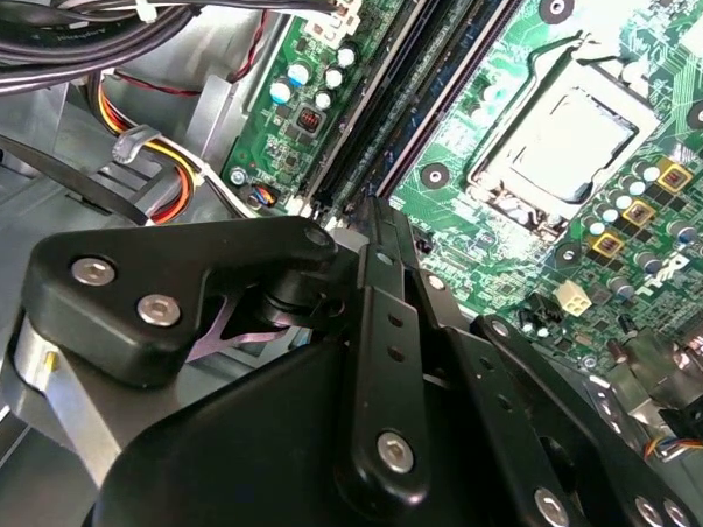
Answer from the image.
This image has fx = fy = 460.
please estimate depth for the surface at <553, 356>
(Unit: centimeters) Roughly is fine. I'd say 25 cm.
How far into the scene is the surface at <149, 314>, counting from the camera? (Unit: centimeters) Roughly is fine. That's 7 cm.
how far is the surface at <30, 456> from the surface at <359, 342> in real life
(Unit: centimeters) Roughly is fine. It comes to 17 cm.
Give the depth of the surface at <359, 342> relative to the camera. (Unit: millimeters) I'd say 83 mm.
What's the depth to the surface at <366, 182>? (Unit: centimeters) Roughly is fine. 20 cm, roughly.
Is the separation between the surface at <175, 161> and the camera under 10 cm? Nope.
